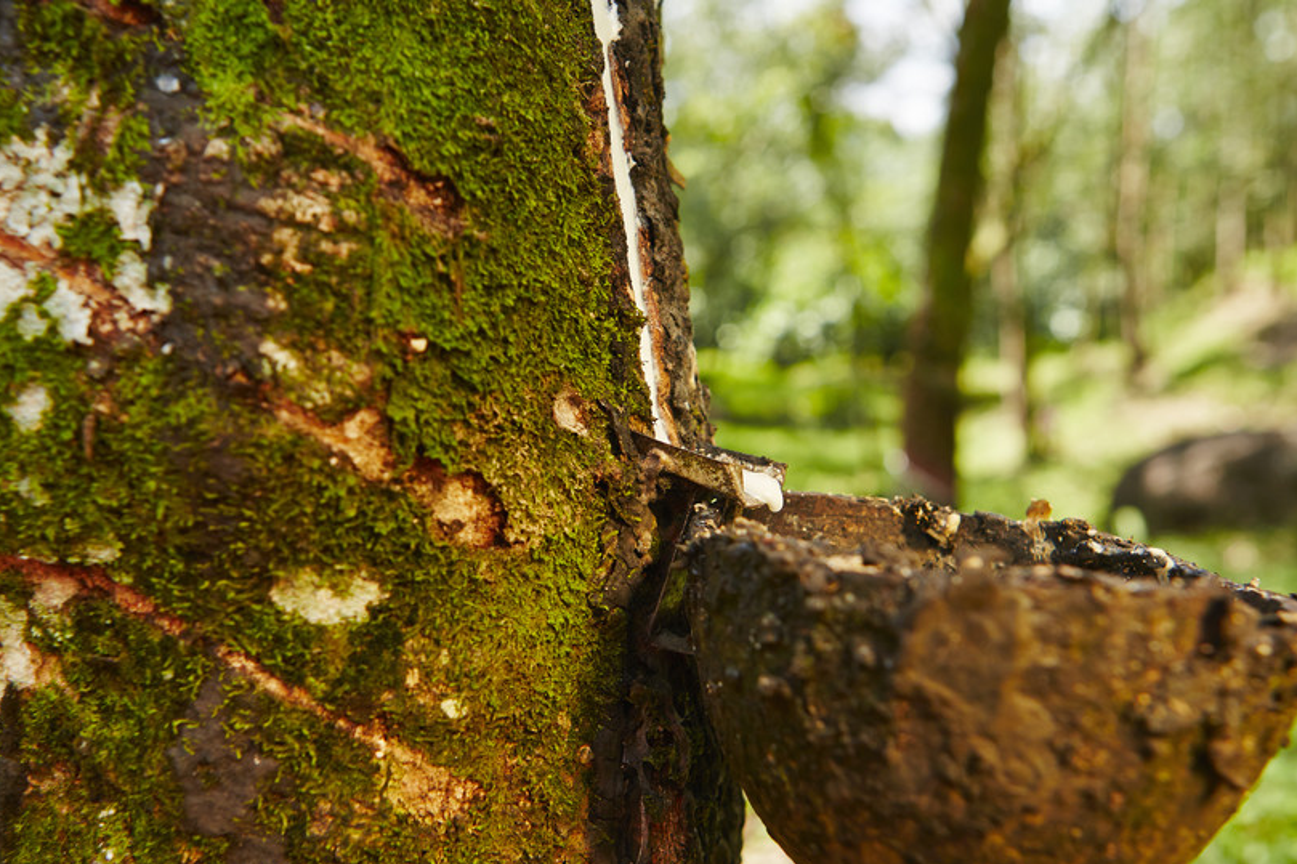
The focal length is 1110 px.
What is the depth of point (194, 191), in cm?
23.6
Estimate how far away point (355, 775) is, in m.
0.259
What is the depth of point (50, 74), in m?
0.232
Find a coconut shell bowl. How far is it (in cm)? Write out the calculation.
Pixel: (985, 710)
Opposite edges: (699, 666), (1275, 749)
Size in the image = sqrt((1275 - 699)^2 + (749 - 666)^2) = 582 px
Real size ≈ 12.0 cm
Depth = focal length * real size / size in the image = 1110 * 12.0 / 582 = 22.9 cm
